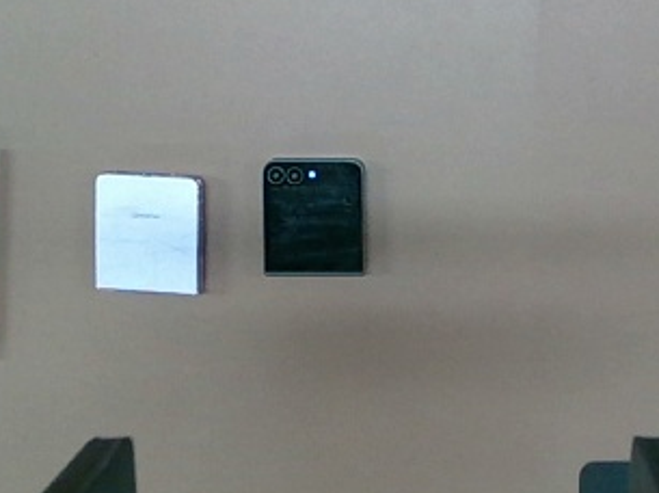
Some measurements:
Operator: What's the minimum gripper opening that fits around the black phone at [312, 195]? Roughly is fine. Don't use digits.
Robot: Seven centimetres
